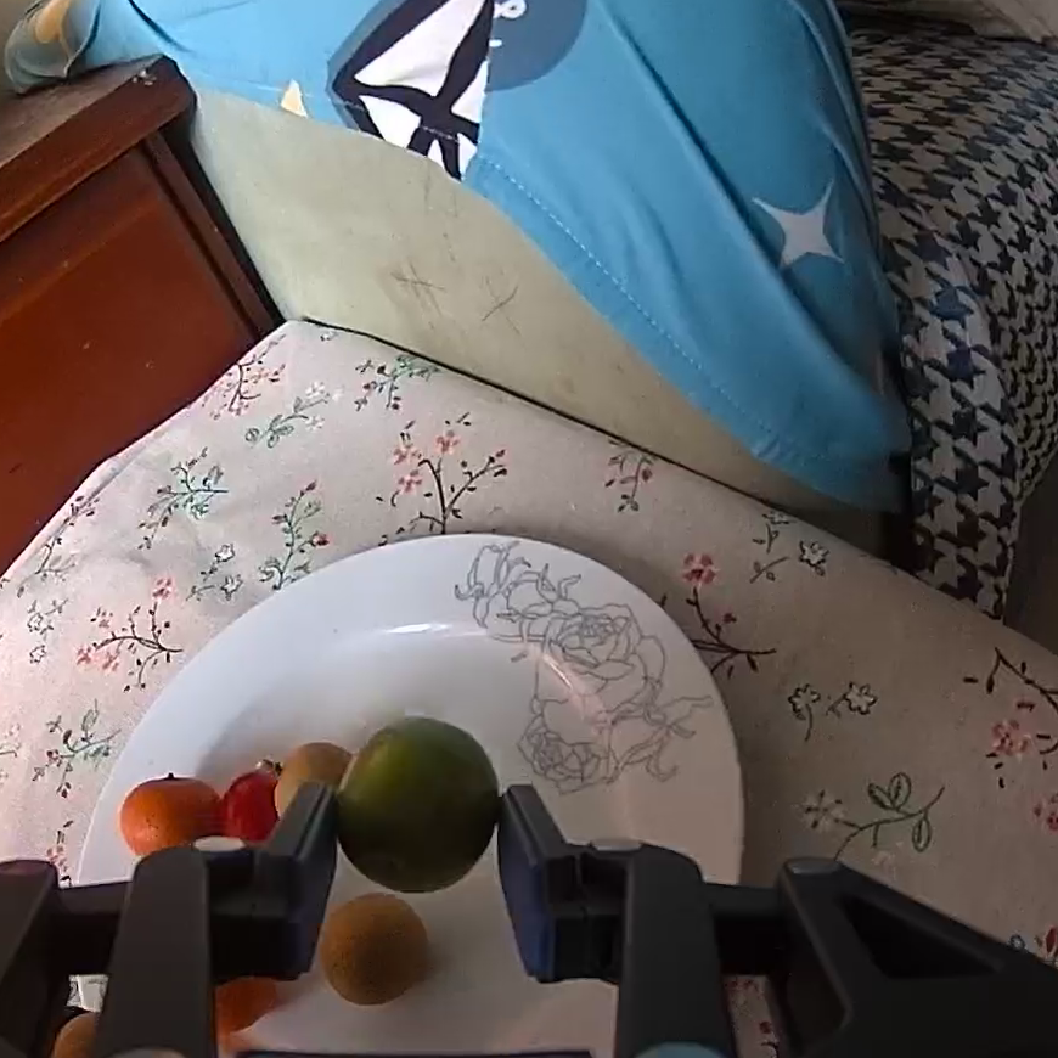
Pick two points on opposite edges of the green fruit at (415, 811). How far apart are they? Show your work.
Physical size ≈ 2.8 cm
Edge pixels: (390, 888), (445, 723)
Apparent size = sqrt((445 - 390)^2 + (888 - 723)^2) = 174 px
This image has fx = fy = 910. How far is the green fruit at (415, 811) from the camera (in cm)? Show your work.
Depth = focal length * physical size / apparent size = 910 * 2.8 / 174 = 14.6 cm
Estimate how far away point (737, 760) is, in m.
0.209
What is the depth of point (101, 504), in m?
0.426
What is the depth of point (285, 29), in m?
0.269
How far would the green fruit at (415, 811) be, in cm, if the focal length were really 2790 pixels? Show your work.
Depth = focal length * physical size / apparent size = 2790 * 2.8 / 174 = 44.9 cm
